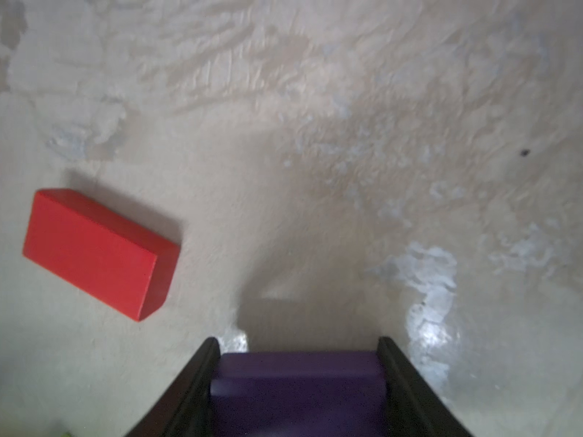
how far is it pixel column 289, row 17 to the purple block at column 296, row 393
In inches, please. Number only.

4.8

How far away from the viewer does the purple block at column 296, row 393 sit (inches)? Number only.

3.1

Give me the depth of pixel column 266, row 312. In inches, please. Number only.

4.2

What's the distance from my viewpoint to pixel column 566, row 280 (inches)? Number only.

3.2

